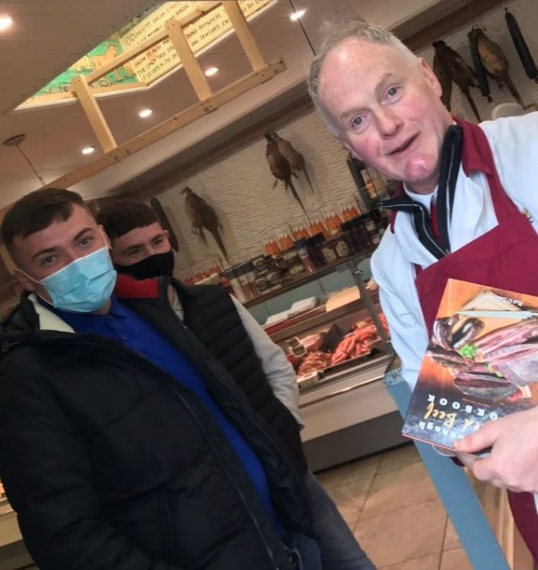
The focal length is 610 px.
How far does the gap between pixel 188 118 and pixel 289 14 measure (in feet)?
5.09

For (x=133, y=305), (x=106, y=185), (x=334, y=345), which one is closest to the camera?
(x=133, y=305)

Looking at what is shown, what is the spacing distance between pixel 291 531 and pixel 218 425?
0.48 meters

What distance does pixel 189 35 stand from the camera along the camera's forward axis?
5.00 meters

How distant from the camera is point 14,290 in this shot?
645 centimetres

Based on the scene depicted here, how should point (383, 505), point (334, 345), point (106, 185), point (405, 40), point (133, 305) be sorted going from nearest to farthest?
point (133, 305), point (383, 505), point (334, 345), point (405, 40), point (106, 185)

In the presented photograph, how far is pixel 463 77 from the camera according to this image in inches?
225

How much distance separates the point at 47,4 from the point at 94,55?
1612mm

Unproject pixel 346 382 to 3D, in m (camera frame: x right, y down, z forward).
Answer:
(0.56, 0.70, 4.39)

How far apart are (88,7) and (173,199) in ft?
12.5

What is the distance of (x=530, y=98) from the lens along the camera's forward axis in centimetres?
581

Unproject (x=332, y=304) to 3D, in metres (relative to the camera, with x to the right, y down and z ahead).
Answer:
(0.48, 0.15, 4.57)

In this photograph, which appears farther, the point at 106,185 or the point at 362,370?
the point at 106,185

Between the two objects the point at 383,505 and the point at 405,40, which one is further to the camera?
the point at 405,40

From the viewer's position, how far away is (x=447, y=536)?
336 cm

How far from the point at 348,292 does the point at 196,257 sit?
3119mm

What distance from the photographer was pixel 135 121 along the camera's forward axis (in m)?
6.18

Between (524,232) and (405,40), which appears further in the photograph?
(405,40)

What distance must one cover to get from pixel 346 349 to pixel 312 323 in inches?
15.2

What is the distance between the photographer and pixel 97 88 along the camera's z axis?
4.96 meters

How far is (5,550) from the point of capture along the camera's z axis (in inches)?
213

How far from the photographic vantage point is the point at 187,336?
6.16 ft

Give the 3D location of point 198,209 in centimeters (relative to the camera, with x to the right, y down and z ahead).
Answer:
(-81, -86, 696)
